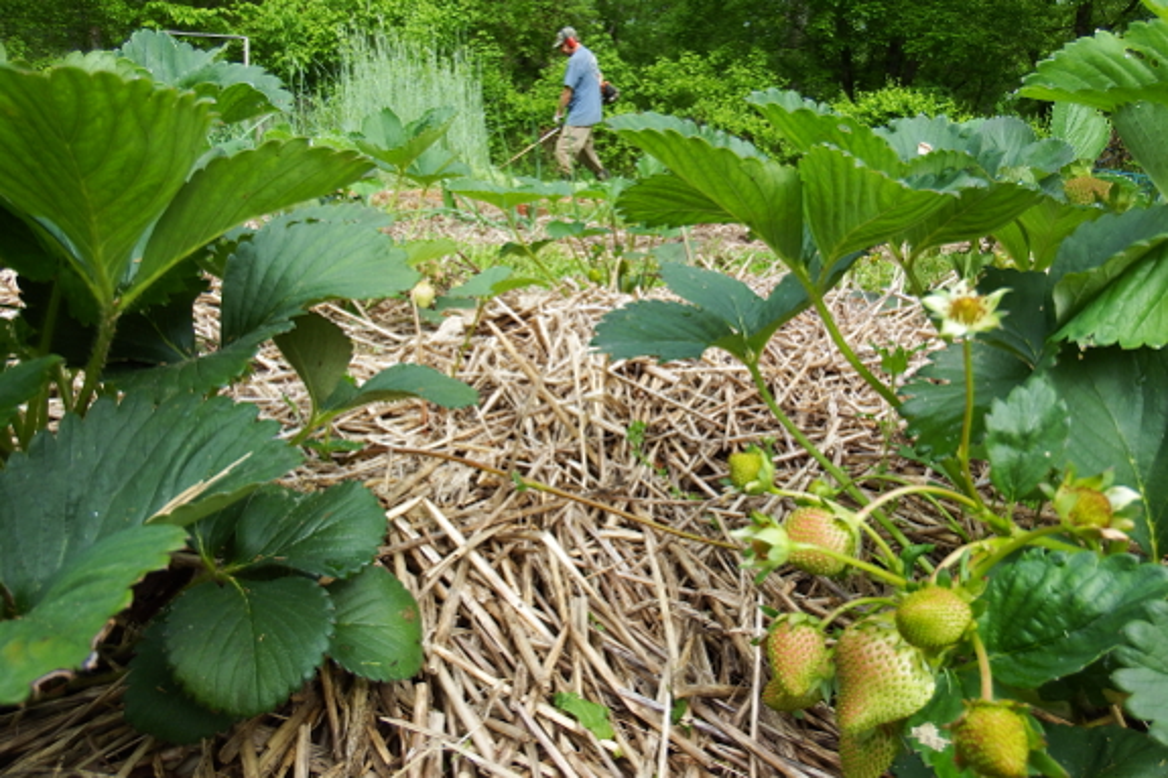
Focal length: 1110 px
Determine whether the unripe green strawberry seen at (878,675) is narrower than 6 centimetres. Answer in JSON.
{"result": true}

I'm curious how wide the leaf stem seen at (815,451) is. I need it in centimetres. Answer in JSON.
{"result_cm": 0.3}

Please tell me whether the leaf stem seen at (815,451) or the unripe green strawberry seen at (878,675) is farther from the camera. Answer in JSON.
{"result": "leaf stem"}

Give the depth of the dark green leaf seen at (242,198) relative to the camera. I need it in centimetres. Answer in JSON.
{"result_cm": 33.1}

